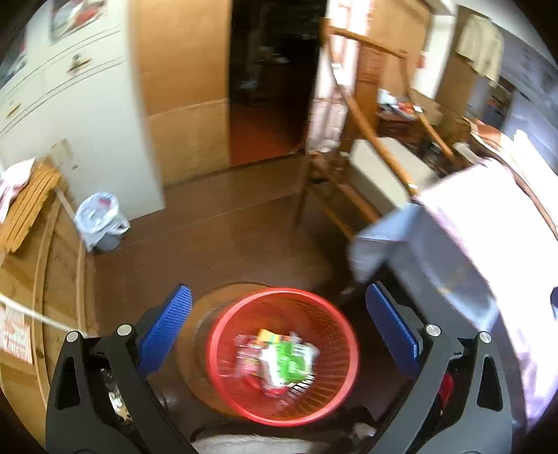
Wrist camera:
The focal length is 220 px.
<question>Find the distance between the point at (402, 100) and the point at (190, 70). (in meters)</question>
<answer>~2.139m.</answer>
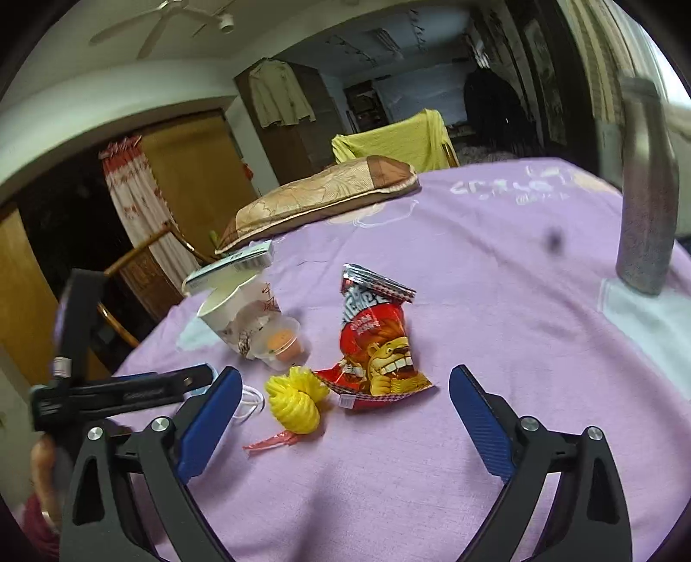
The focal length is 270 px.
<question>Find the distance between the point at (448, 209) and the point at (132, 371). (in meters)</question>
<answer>~0.640m.</answer>
